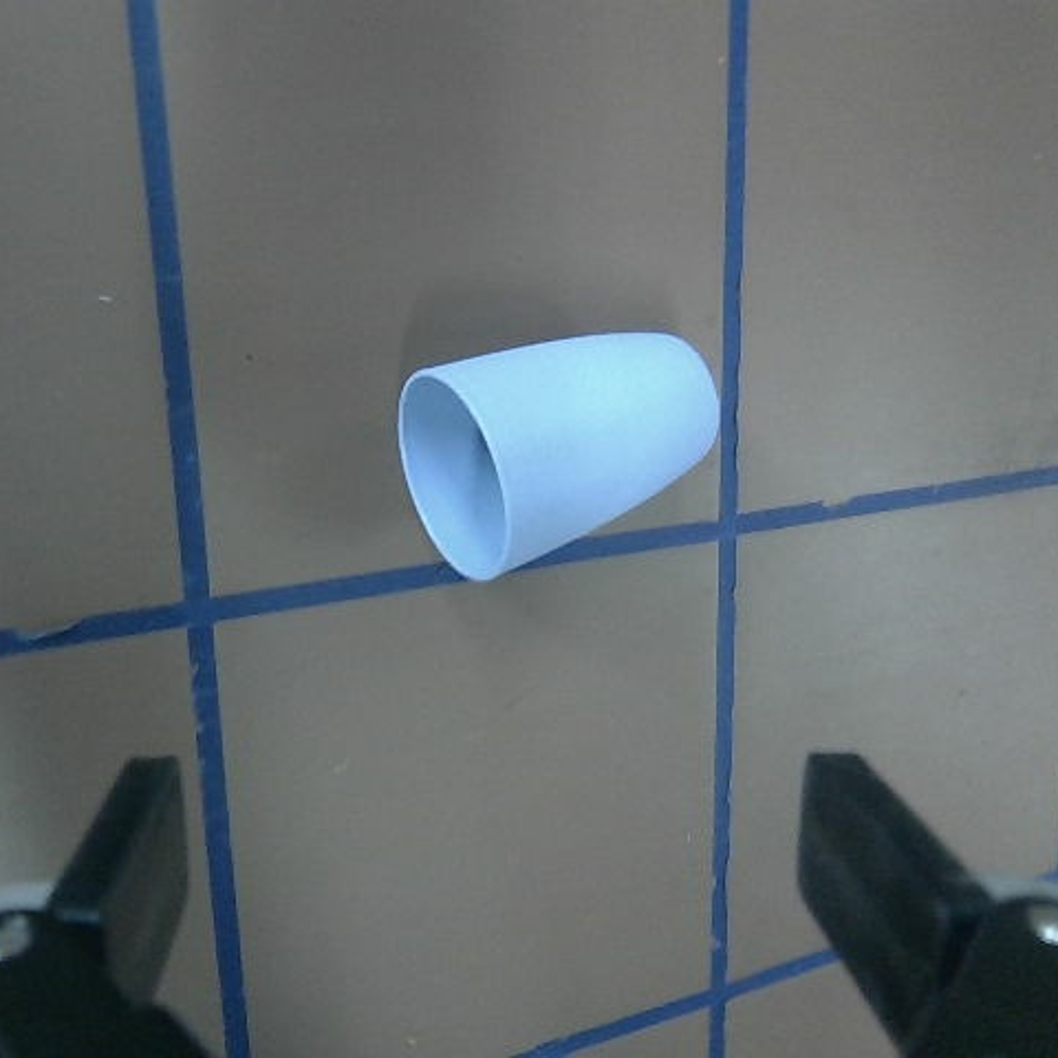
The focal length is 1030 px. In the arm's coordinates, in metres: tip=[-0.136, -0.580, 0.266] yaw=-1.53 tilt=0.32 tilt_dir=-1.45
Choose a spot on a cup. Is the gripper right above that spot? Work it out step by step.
Cup: pixel (534, 441)
Going straight down, the gripper lands at: (257, 517)
Error right in the image ≈ 0.085 m
Error up in the image ≈ 0.031 m
Image right, in the arm's axes = (cos(yaw), sin(yaw)) = (cos(-1.53), sin(-1.53)) = (0.041, -0.999)
Image up, in the arm's axes = (-sin(yaw), cos(yaw)) = (0.999, 0.041)
Move = error right × image right + error up × image up = 0.085 × (0.041, -0.999) + 0.031 × (0.999, 0.041) = (0.034, -0.084) m
New position = tip + move = (-0.136, -0.580) + (0.034, -0.084) = (-0.102, -0.664) m
Distance to move = √(0.034² + (-0.084)²) = 0.091 m
Lined up (within 0.02 m)? 0.091 ≥ 0.02, so no
